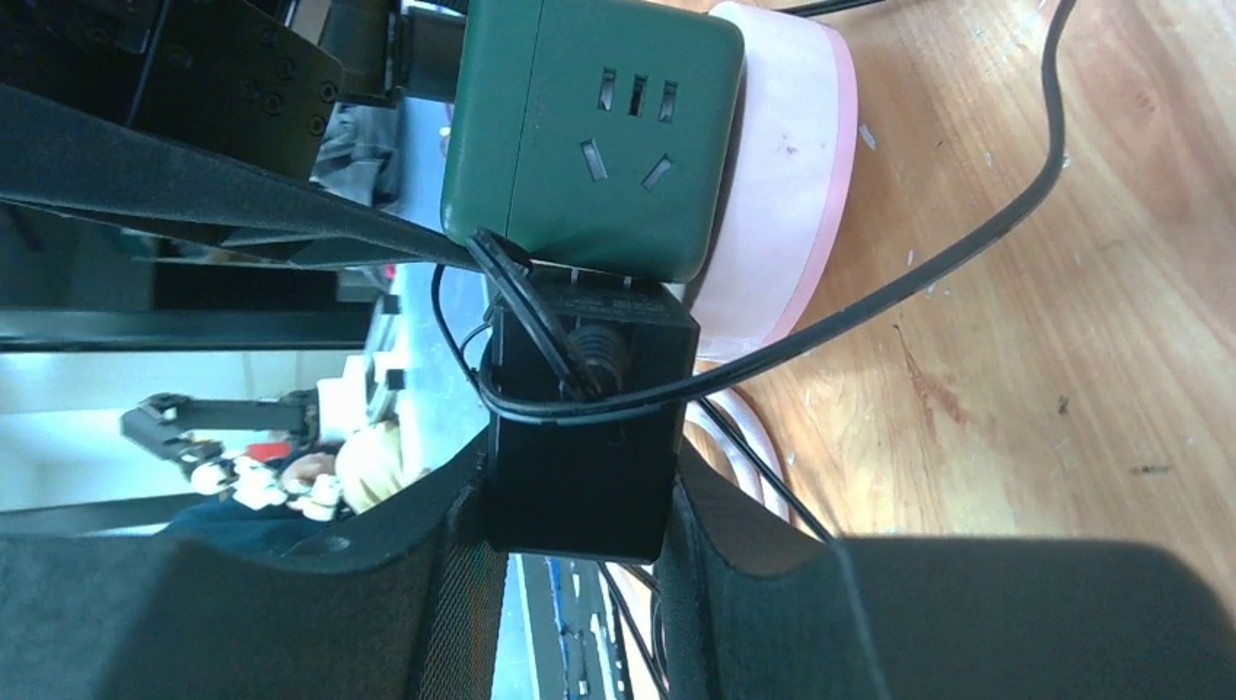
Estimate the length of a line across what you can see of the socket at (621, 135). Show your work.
Actual size ≈ 5.5 cm
Opposite edges: (456, 108), (725, 153)
Size in the image = √((725 − 456)² + (153 − 108)²) = 273 px
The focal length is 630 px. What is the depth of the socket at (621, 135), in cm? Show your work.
Distance = focal length × actual size / size in the image = 630 × 5.5 / 273 = 12.7 cm
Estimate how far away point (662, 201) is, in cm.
12.9
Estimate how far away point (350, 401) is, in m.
1.088
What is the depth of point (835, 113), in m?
0.140
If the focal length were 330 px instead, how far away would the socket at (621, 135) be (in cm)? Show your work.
Distance = focal length × actual size / size in the image = 330 × 5.5 / 273 = 6.6 cm
